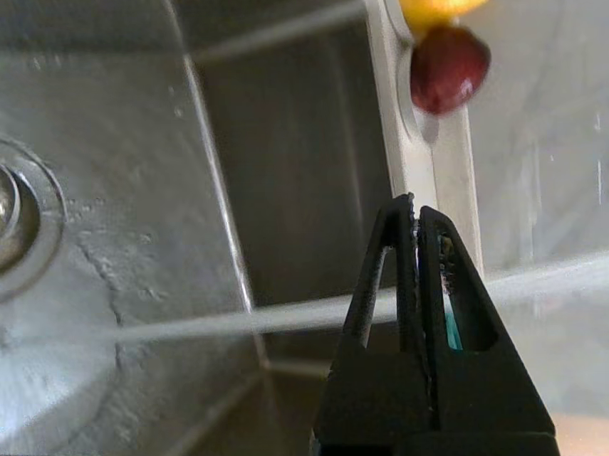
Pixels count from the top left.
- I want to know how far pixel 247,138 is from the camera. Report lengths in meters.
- Maybe 0.524 m.
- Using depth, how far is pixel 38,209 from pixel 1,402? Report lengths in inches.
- They're about 5.7 in apart.
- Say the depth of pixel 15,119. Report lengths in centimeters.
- About 38.5 cm.
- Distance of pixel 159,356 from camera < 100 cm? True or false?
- True.
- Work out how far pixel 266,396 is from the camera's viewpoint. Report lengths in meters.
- Maybe 0.552 m.
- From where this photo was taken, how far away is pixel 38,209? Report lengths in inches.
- Its depth is about 15.6 in.
